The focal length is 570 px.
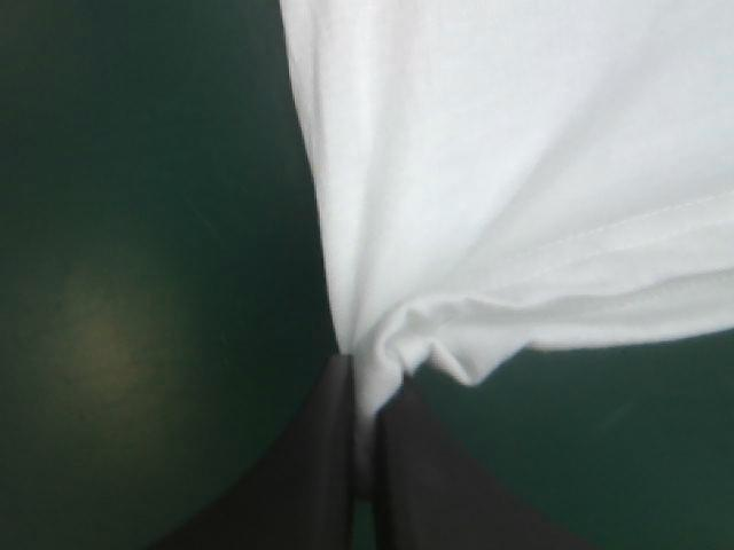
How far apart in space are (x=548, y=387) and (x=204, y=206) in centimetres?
13.5

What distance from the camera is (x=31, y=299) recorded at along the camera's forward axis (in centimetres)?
19.5

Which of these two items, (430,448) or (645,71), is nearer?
(430,448)

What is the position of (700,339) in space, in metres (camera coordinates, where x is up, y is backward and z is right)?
(-0.032, -0.198, 0.117)

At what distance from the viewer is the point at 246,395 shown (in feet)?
0.647

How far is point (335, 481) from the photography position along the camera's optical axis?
74 millimetres

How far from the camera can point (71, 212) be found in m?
0.195

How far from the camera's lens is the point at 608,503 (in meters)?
0.201

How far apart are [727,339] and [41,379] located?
236mm

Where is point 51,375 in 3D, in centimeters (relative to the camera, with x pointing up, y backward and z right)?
(-4.4, -19.5, -10.6)

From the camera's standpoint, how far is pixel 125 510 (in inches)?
7.77

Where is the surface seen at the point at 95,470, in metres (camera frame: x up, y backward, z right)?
(-0.077, -0.197, -0.092)

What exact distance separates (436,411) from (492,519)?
13.5 cm

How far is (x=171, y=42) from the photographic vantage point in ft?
0.643

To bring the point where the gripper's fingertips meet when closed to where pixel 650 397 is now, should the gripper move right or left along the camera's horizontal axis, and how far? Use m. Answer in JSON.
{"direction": "right", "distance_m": 0.099}

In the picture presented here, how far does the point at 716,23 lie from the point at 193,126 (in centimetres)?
17.7

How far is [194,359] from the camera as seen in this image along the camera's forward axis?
0.196m

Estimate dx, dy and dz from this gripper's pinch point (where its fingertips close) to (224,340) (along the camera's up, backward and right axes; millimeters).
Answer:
(-1, -77, -49)

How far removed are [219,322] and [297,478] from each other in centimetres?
13.0

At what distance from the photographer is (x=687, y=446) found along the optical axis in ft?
0.660

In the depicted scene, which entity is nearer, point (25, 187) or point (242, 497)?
point (242, 497)

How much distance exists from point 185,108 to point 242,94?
0.020 m

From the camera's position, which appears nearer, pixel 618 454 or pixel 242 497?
pixel 242 497

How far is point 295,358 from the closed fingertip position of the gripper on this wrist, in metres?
0.082

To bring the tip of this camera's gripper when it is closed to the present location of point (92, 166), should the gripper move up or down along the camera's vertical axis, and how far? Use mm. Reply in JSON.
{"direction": "up", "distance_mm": 59}
